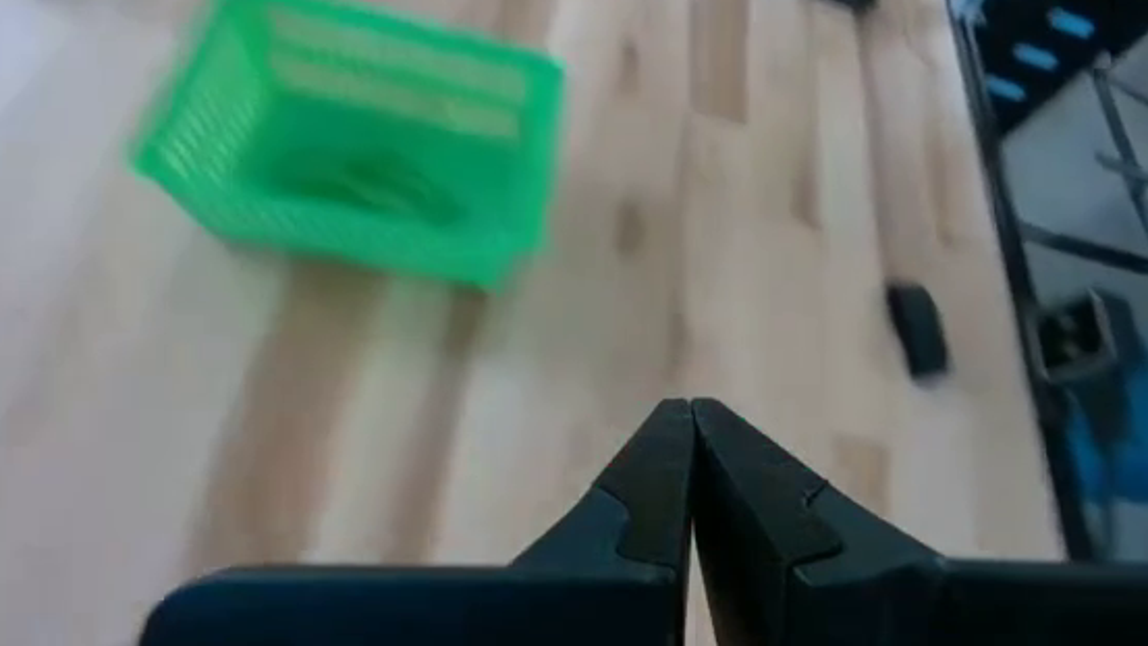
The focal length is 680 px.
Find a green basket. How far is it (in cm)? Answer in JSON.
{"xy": [349, 140], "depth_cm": 33.0}
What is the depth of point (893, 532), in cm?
6.4
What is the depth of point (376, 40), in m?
0.310
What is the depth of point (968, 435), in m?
0.367
